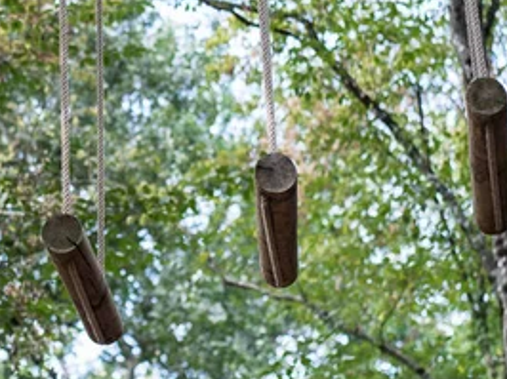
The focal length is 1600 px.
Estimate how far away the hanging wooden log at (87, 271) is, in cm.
351.4
